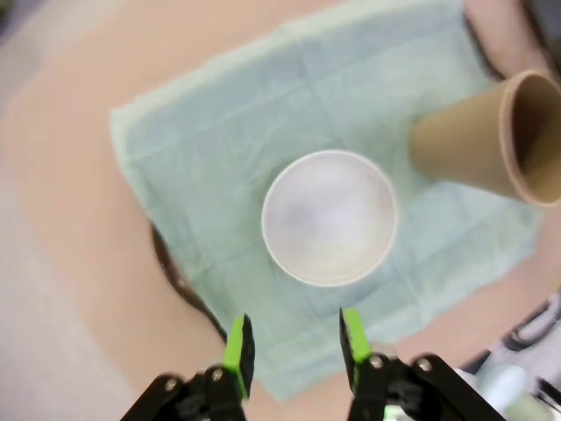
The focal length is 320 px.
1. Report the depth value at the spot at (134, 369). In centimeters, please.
~32.6 centimetres
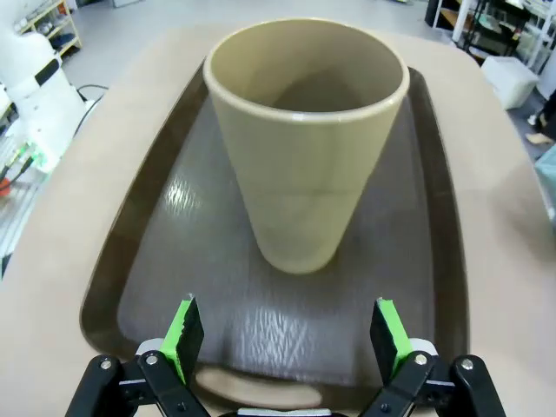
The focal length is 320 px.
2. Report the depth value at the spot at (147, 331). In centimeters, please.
~21.3 centimetres
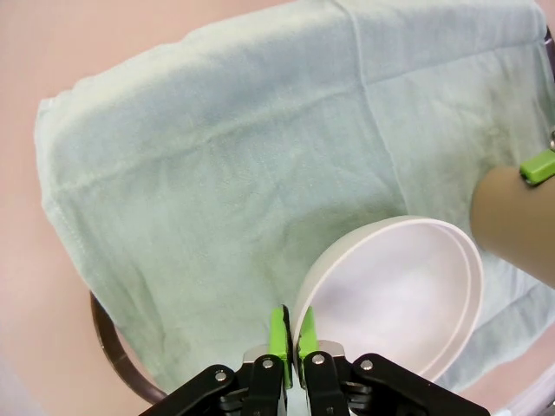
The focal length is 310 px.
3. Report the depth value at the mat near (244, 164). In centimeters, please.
~16.4 centimetres
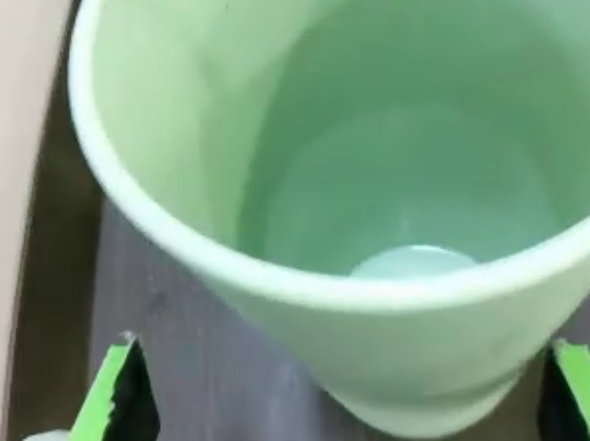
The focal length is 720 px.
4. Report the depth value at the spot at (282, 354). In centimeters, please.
~23.7 centimetres
